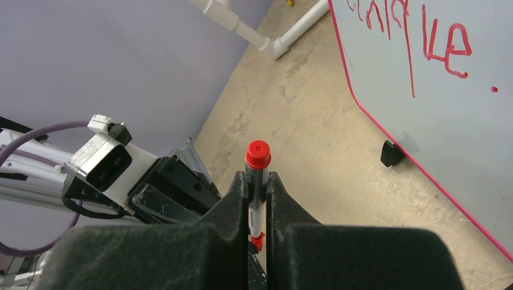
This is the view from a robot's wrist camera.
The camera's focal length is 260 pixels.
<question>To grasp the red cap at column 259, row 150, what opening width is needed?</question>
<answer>approx. 0.4 in</answer>
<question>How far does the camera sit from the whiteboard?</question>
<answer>approx. 6.5 in</answer>
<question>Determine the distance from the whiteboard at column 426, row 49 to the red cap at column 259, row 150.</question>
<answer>approx. 5.3 in</answer>
